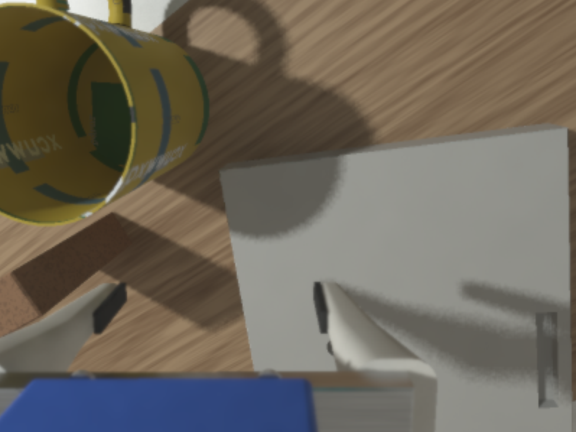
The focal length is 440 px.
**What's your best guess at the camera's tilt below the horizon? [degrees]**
71 deg

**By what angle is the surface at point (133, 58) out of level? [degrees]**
90 deg

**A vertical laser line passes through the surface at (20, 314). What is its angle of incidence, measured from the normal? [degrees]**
1 deg

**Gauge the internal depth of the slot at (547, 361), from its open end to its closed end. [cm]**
0.5 cm

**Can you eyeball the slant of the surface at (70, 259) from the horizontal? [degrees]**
90 deg

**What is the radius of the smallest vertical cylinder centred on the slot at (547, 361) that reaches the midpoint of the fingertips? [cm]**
14.9 cm

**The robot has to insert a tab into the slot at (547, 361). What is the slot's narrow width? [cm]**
0.9 cm

